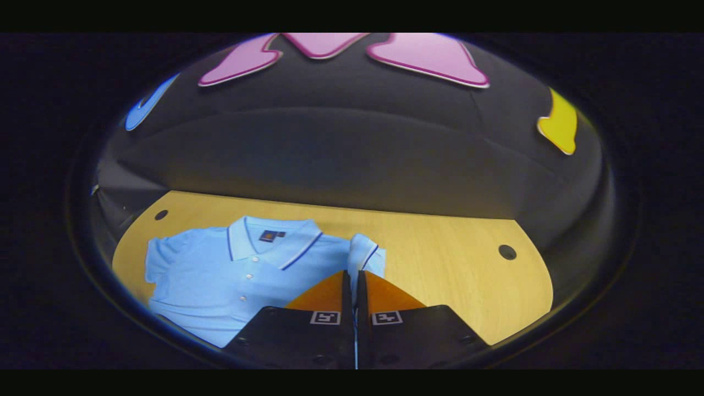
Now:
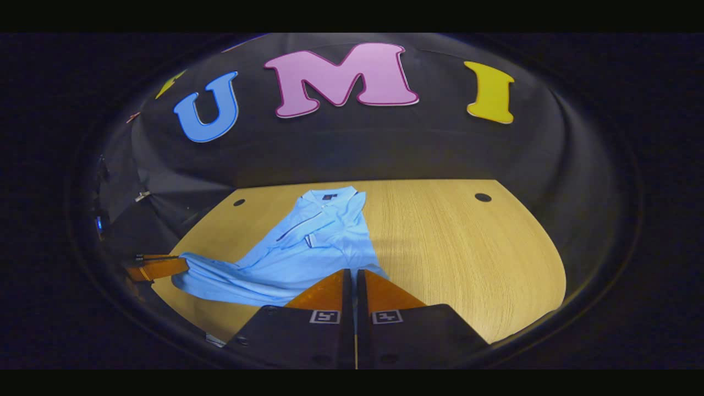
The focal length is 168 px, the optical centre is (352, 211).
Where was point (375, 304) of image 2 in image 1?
on the gripper
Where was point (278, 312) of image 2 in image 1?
on the gripper
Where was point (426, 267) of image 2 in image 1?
hidden
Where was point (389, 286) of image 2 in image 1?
on the gripper
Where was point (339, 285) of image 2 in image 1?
on the gripper
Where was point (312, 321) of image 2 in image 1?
on the gripper
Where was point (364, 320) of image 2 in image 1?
on the gripper
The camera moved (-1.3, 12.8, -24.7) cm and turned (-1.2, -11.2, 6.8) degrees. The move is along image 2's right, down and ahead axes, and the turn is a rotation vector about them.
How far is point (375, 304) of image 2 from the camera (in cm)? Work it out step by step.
In image 1: it moves with the camera, so can't triangulate
Estimated depth ≈ 8.6 cm
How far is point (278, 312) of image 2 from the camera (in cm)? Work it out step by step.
In image 1: it moves with the camera, so can't triangulate
Estimated depth ≈ 6.6 cm
